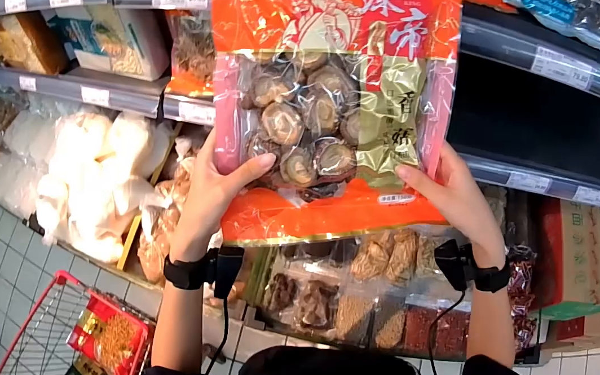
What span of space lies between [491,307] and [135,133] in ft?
2.76

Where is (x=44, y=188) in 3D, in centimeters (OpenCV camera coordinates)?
(-70.4, 2.4, 76.8)

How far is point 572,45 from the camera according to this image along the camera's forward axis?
30.3 centimetres

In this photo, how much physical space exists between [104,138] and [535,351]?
1.21 meters

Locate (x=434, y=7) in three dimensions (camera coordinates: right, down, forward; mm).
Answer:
(133, -178, 295)

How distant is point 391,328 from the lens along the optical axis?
28.80 inches

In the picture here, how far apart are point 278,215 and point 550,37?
393 millimetres

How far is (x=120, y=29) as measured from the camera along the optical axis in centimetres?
53.7

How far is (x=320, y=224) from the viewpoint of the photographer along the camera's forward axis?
0.38 meters

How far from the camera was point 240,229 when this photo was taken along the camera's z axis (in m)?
0.38

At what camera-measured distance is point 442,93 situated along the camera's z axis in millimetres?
335

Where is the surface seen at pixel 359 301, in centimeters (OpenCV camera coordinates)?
(13.5, 26.7, 77.2)

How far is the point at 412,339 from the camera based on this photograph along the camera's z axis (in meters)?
0.71

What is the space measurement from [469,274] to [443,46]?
0.878ft

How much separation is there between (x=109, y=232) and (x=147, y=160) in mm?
220

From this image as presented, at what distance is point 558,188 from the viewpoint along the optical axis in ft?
1.78

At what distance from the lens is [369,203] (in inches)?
15.05

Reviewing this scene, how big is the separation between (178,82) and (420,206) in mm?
507
